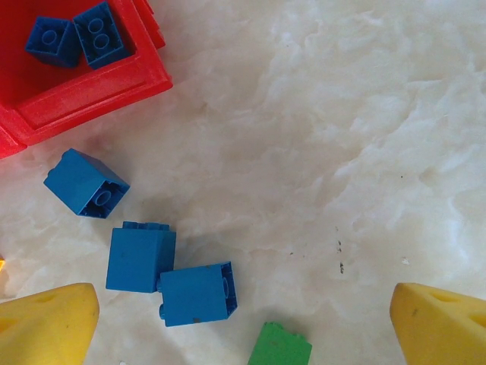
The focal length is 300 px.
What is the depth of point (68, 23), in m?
0.23
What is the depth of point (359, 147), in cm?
20.8
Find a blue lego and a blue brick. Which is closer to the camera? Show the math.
Blue lego: at (81, 182), depth ≈ 20.3 cm
Blue brick: at (198, 294), depth ≈ 17.5 cm
Comparison: 17.5 < 20.3
Answer: blue brick
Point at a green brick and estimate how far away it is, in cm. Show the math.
Pixel: (277, 347)
Edge pixels: (256, 343), (310, 343)
Span in pixels = 310 - 256 = 54 px
Physical span ≈ 3.3 cm
Depth = focal length × physical span / span in pixels = 300 × 3.3 / 54 = 18.3 cm
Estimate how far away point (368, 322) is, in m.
0.19
